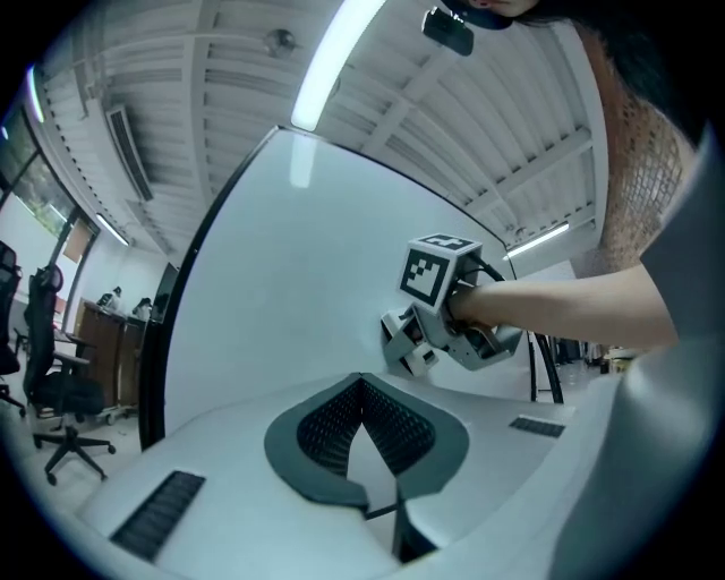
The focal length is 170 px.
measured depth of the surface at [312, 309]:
258 mm
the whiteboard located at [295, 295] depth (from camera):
253 mm
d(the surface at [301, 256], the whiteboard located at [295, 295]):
68 mm
